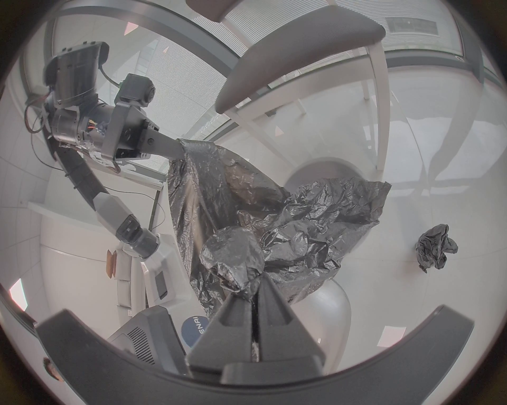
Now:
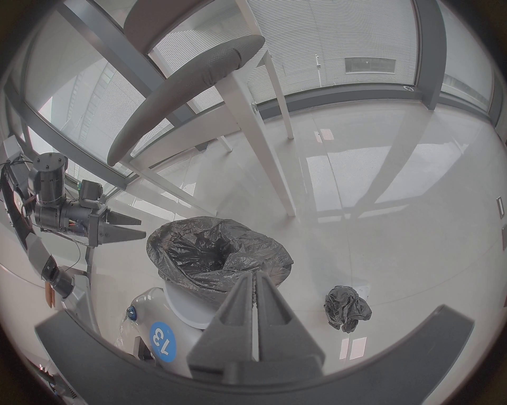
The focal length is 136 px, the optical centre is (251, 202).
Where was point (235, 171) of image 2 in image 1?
[315, 131]
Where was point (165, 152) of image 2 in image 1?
[293, 94]
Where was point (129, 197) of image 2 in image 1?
hidden
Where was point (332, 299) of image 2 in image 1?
[428, 237]
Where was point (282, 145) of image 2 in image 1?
[360, 105]
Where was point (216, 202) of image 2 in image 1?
[300, 160]
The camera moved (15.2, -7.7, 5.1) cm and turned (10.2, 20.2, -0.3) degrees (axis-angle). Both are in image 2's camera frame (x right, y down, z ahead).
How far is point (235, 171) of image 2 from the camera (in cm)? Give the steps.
Match in image 1: (315, 131)
Lens distortion: too large to triangulate
Depth by eye ≈ 62.2 cm
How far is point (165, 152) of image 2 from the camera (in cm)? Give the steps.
Match in image 1: (293, 94)
Lens distortion: too large to triangulate
Depth by eye ≈ 21.4 cm
